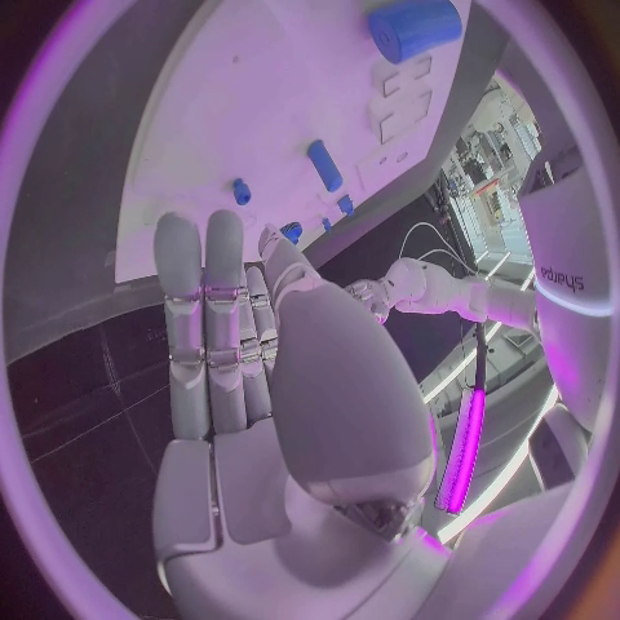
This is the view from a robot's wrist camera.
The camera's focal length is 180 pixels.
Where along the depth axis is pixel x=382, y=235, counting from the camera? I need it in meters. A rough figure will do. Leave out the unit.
0.71
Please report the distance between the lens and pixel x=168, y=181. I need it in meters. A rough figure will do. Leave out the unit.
0.09
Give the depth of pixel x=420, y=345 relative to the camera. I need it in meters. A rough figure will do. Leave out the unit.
0.88
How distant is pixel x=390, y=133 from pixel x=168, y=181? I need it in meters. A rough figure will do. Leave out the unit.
0.22
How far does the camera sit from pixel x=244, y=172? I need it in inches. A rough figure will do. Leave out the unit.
5
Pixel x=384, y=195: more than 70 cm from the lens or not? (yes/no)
no
